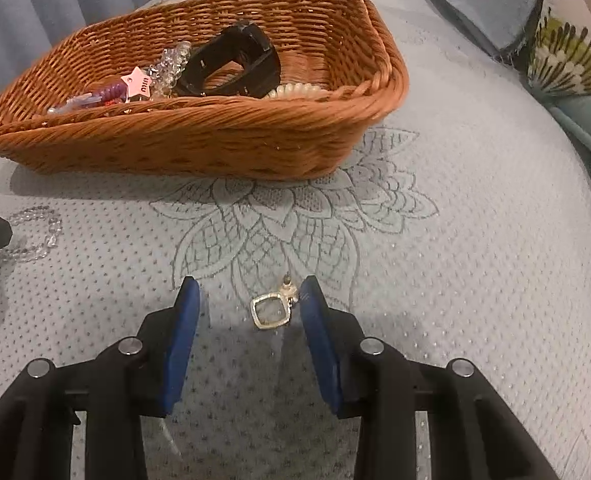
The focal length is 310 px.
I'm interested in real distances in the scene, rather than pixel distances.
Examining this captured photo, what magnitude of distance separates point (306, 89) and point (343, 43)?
6.3cm

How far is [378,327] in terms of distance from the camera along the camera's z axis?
12.0 cm

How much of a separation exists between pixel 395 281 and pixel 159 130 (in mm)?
113

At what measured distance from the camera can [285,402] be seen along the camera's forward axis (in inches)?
4.14

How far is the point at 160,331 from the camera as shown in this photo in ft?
0.262

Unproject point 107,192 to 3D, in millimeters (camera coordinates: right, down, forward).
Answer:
(-115, -28, 166)

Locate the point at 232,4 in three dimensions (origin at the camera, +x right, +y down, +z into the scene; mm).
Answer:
(-47, -197, 205)

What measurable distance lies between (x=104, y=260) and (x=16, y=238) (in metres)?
0.090

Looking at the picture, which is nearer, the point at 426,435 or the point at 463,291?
the point at 426,435

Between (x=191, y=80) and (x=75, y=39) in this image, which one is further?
(x=75, y=39)

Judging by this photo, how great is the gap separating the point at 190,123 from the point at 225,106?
1.4 centimetres

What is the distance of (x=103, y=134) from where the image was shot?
0.107 metres

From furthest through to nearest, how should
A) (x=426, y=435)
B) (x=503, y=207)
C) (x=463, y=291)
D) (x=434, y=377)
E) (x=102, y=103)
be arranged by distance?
(x=102, y=103) > (x=503, y=207) > (x=463, y=291) > (x=426, y=435) > (x=434, y=377)

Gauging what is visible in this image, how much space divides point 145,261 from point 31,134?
0.302ft

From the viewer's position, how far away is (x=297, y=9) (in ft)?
0.671

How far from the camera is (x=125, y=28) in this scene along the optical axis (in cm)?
21.8

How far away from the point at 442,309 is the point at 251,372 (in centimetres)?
8.2

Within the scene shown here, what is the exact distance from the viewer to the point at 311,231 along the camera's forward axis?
146 millimetres

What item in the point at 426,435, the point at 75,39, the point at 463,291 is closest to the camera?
the point at 426,435

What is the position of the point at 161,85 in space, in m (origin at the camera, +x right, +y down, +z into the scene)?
(-0.073, -0.086, 0.148)

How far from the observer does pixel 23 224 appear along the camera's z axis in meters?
0.157

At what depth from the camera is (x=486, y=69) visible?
0.259 m
